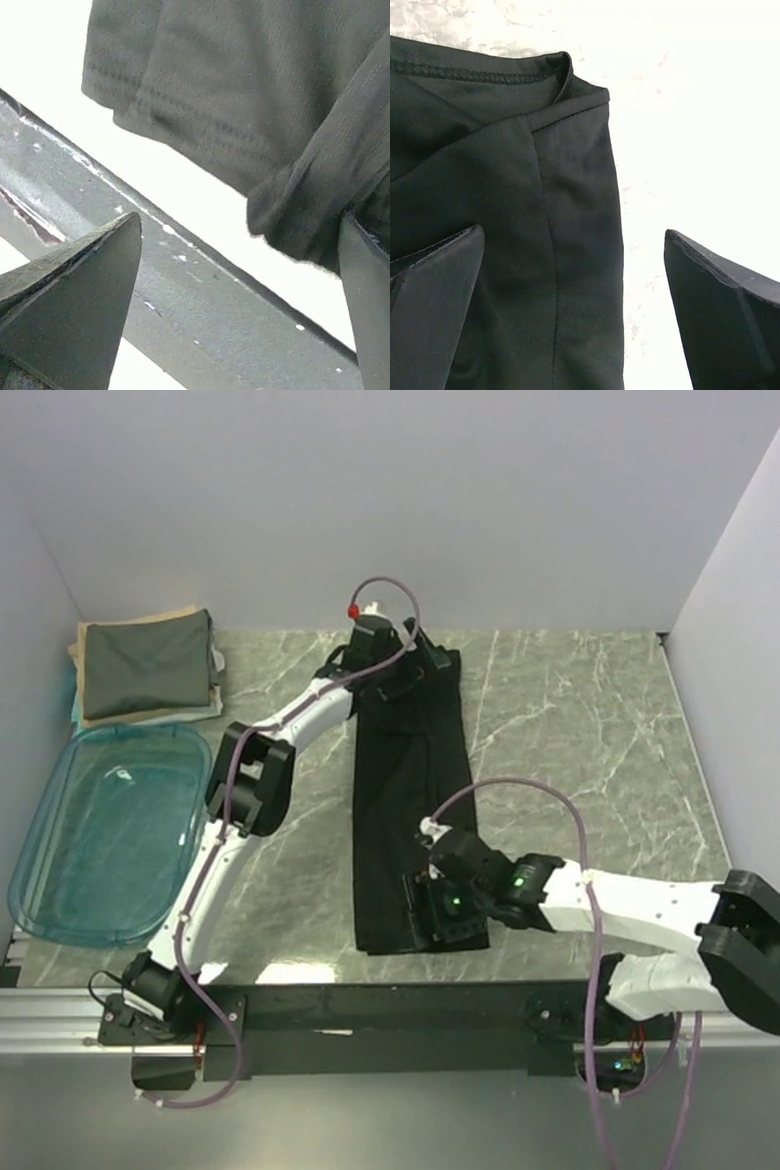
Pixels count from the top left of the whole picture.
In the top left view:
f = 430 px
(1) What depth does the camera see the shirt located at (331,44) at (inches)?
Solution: The shirt located at (331,44) sits about 4.9 in away.
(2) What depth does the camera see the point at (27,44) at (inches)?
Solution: The point at (27,44) sits about 8.5 in away.
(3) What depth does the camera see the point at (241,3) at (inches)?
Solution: The point at (241,3) sits about 5.4 in away.
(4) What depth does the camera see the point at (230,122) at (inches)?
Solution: The point at (230,122) sits about 6.3 in away.
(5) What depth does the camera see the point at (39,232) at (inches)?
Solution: The point at (39,232) sits about 11.4 in away.
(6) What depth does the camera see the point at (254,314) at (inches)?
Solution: The point at (254,314) sits about 8.3 in away.
